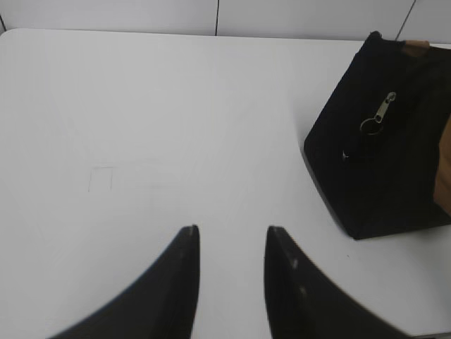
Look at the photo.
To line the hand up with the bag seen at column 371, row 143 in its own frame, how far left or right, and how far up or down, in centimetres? right by 15.4 centimetres, down by 4.5 centimetres
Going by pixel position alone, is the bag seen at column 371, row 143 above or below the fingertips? above
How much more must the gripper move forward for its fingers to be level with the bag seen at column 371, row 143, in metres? about 0.260 metres
